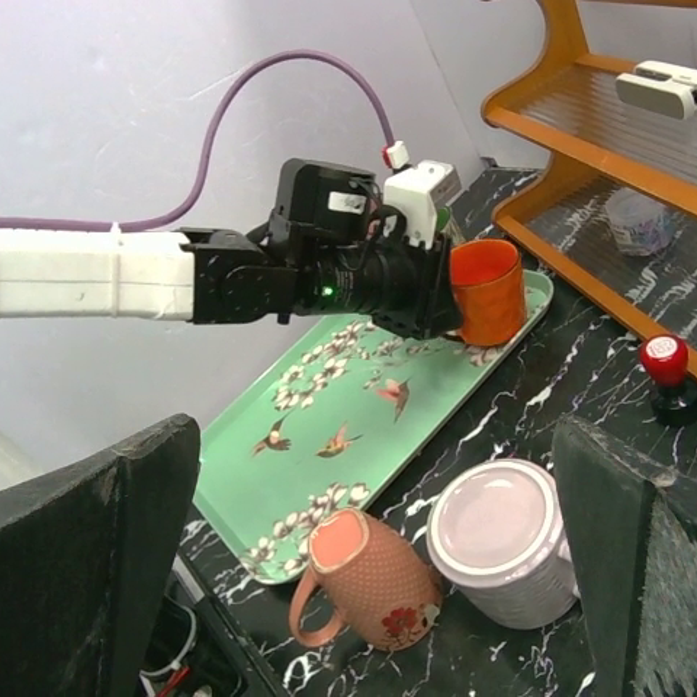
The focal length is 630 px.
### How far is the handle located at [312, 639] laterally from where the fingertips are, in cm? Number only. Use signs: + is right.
-6.5

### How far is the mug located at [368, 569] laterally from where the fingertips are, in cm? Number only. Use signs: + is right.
-1.8

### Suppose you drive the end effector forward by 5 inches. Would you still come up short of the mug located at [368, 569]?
no

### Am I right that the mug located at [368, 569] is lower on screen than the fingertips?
yes

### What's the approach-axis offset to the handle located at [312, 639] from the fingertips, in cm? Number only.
6.5

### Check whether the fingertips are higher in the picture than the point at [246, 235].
no

